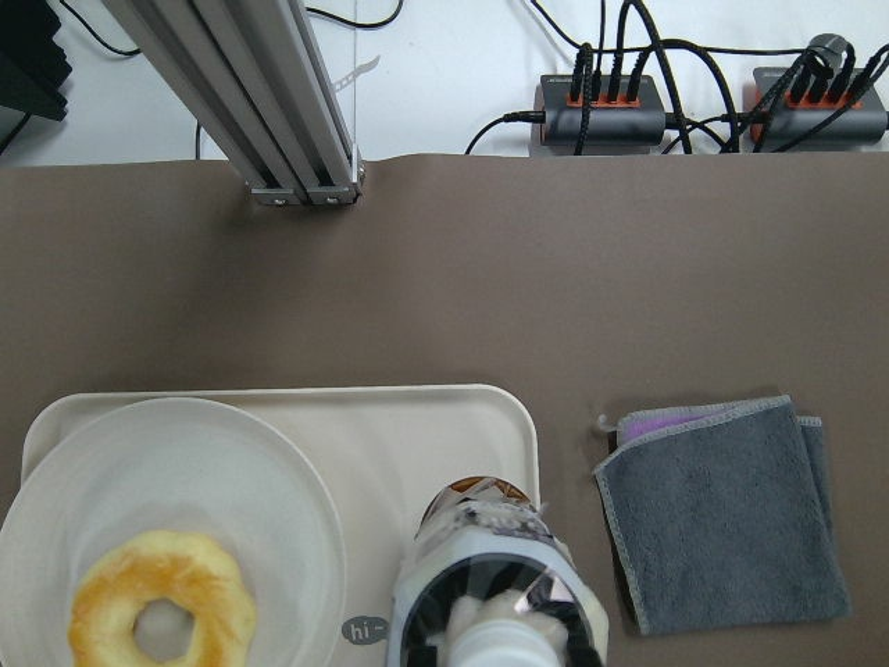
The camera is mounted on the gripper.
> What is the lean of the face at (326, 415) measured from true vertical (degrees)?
90
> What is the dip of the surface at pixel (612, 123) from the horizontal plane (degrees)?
18
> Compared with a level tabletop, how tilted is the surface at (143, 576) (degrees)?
8
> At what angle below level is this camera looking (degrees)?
81
